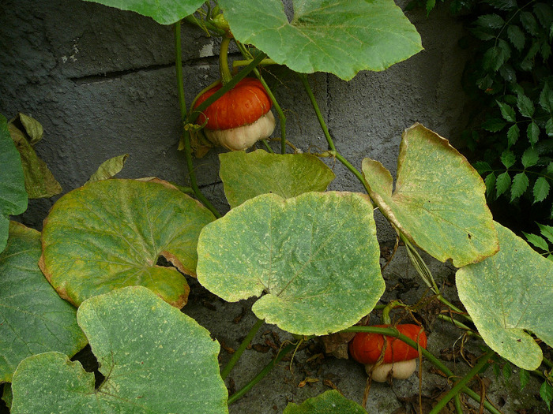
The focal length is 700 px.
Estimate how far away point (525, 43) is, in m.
1.233
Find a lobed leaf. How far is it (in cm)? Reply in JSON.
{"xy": [295, 259], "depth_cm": 87.2}
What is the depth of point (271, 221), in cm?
89.0
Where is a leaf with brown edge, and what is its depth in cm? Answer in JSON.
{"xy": [122, 239], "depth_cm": 95.8}
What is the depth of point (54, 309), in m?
0.888
